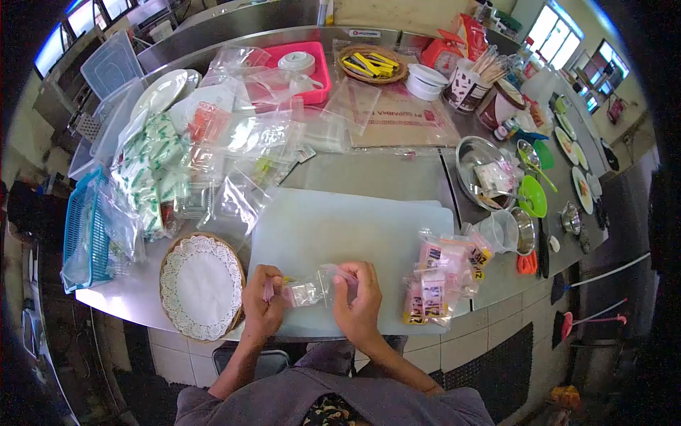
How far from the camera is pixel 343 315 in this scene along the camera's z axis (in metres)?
0.27

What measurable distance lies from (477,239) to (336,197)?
264mm

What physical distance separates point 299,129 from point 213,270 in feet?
1.05

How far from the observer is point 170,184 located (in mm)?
358

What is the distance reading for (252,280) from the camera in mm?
279

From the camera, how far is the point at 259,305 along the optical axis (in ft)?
0.88

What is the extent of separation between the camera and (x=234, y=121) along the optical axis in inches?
15.64

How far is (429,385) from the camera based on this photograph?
26.4 cm

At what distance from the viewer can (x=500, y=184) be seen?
0.38 meters

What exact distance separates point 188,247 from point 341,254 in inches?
11.76

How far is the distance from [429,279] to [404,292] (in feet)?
0.17

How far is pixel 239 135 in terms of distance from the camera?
389mm

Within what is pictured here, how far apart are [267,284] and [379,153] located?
323 millimetres

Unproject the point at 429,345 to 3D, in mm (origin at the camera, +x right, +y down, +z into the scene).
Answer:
(577, 746, 1061)

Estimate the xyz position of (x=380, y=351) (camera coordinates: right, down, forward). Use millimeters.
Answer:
(70, 192, 274)

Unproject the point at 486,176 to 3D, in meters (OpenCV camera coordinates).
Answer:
(0.350, -0.098, 0.401)

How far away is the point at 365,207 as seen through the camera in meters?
0.35
